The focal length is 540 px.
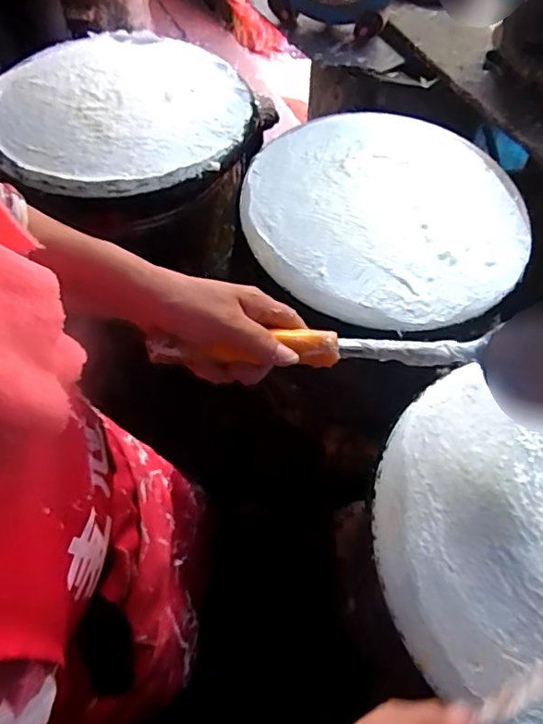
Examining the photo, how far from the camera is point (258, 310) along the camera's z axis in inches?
16.13

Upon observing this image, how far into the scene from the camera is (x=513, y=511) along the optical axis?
0.493 metres

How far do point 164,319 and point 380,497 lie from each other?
0.268 meters

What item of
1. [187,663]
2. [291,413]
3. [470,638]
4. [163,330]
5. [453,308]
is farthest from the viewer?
[291,413]

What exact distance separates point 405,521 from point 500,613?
105mm

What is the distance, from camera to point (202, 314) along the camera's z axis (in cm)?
38.2

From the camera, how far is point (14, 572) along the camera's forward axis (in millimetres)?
267

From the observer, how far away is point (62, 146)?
751 millimetres

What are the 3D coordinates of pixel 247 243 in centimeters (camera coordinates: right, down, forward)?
(-2.9, -15.0, 67.6)

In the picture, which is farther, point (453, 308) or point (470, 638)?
point (453, 308)

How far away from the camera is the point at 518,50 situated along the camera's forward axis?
823 mm

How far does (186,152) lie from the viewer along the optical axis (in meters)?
0.752

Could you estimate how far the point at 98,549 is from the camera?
365 millimetres

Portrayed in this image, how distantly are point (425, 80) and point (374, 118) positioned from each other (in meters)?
0.168

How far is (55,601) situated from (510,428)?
16.92 inches

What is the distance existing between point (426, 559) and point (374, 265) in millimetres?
330

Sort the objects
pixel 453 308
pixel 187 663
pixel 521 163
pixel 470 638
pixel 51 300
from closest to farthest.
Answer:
pixel 51 300 < pixel 470 638 < pixel 453 308 < pixel 187 663 < pixel 521 163

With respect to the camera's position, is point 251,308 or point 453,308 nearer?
point 251,308

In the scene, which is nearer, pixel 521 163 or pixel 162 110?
pixel 162 110

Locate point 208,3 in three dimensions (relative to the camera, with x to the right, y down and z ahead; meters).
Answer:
(-0.285, -1.644, 2.405)

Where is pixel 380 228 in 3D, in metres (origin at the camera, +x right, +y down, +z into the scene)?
(0.138, -0.168, 0.657)

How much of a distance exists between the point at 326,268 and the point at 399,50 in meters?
0.515

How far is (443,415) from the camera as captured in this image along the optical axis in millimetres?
551
